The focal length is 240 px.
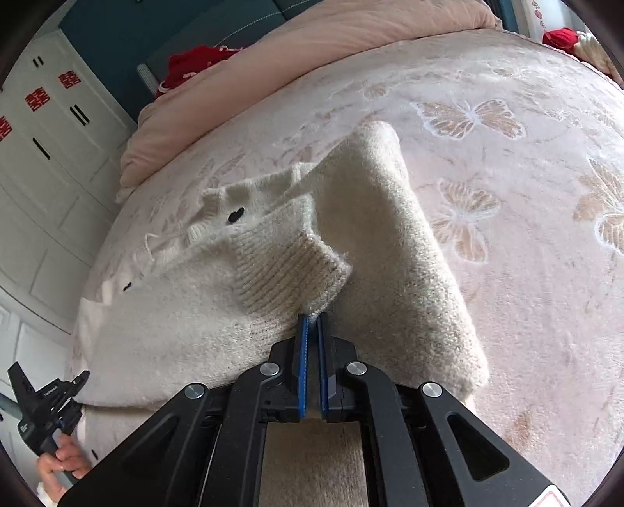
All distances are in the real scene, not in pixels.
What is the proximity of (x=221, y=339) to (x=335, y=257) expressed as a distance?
8.4 centimetres

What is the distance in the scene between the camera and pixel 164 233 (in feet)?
1.030

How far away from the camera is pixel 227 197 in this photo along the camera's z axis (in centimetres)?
23.5

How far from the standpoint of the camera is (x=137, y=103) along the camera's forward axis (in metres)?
1.177

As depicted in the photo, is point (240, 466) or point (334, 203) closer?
point (240, 466)

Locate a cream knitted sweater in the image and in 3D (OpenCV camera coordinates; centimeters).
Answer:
[394, 249], at (3.6, -0.6, 10.5)

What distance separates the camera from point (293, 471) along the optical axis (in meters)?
0.090

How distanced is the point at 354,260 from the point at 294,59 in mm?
684

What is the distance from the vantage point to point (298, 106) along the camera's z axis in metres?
0.367

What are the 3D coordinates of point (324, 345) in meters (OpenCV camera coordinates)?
(0.004, 0.033, 0.093)

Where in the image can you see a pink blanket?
(527, 194)

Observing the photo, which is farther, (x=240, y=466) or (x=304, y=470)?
(x=304, y=470)

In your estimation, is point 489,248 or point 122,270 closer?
point 489,248

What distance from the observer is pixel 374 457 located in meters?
0.044

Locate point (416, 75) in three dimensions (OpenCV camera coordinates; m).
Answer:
(0.165, -0.301, 0.277)

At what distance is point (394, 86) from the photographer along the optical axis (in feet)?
0.896

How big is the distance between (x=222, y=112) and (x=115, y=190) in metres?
1.177

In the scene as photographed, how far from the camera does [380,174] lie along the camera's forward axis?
121 millimetres

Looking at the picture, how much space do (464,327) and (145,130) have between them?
3.089 ft
